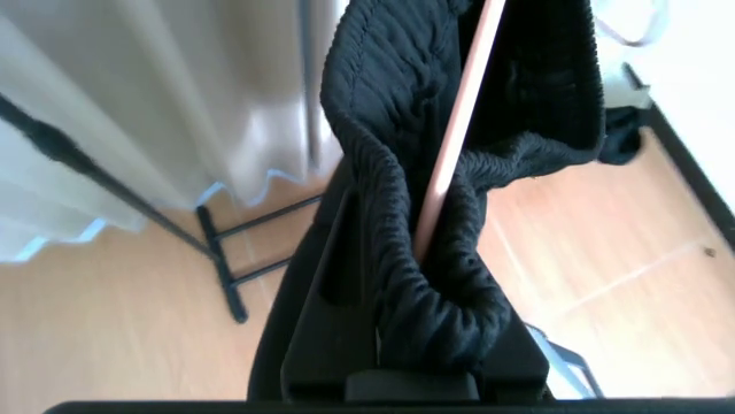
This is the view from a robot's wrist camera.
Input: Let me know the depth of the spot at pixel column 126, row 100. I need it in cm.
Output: It's roughly 71.2 centimeters from the lens.
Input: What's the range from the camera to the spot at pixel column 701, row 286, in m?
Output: I'd estimate 1.387 meters.
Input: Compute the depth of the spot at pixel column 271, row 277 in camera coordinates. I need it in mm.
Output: Its depth is about 1226 millimeters.
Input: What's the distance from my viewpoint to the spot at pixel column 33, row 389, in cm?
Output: Its depth is about 107.3 centimeters.
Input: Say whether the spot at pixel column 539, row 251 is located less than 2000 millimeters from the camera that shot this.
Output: yes
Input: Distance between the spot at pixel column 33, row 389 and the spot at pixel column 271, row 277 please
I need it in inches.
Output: About 28.9 inches.
